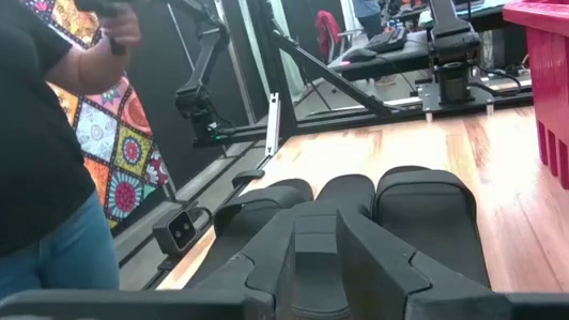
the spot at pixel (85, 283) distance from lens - 68 cm
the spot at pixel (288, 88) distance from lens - 78 cm
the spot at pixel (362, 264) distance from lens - 8 cm
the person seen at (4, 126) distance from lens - 52 cm
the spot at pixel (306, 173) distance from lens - 60 cm
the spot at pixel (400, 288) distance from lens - 6 cm
